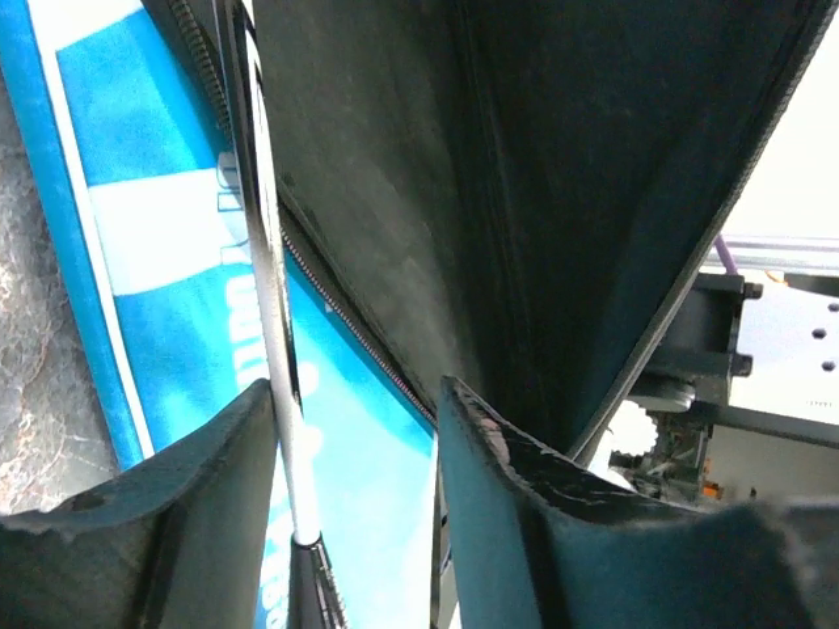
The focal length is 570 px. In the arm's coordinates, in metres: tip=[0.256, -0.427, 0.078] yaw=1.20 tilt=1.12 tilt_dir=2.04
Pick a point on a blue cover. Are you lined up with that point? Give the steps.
Blue cover: pixel (136, 171)
Going straight down, the gripper lands at: (234, 364)
Gap right in the picture ≈ -0.031 m
Gap up in the picture ≈ 0.055 m
Picture right, in the arm's axes = (cos(yaw), sin(yaw)) = (cos(1.20), sin(1.20)) = (0.362, 0.932)
Picture up, in the arm's axes = (-sin(yaw), cos(yaw)) = (-0.932, 0.362)
Move = gap right · picture right + gap up · picture up = -0.031 · (0.362, 0.932) + 0.055 · (-0.932, 0.362) = (-0.062, -0.009) m
Goal = tip + move = (0.256, -0.427) + (-0.062, -0.009) = (0.194, -0.436) m
Length of the move = √((-0.062)² + (-0.009)²) = 0.063 m
Lined up (within 0.02 m)? 0.063 ≥ 0.02, so no
